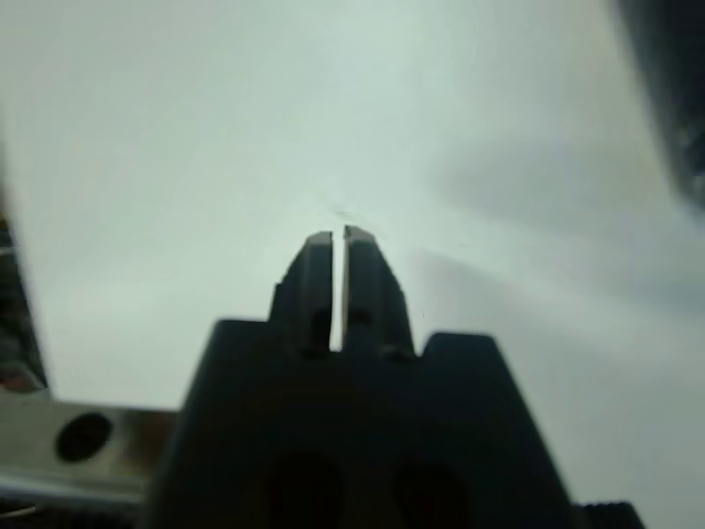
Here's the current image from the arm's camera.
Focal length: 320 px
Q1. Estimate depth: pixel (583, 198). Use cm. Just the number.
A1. 11.7

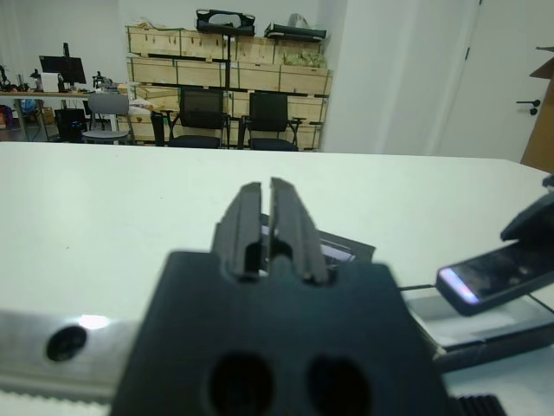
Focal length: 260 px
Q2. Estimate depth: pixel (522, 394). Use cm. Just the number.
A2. 12.7

